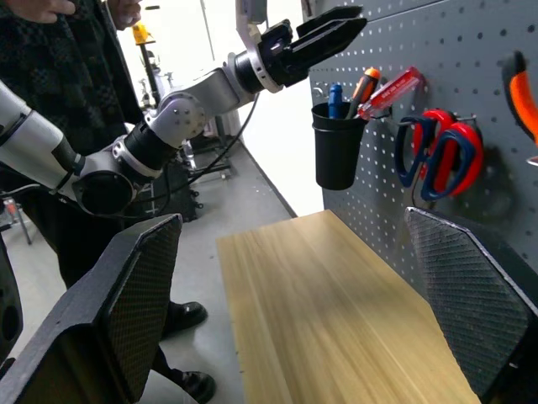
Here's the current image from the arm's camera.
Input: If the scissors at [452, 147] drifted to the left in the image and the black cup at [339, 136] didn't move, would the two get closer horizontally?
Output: Yes
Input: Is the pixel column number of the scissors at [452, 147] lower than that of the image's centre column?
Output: No
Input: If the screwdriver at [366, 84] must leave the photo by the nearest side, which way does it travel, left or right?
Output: Right
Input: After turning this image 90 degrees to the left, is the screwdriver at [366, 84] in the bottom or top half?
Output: Top
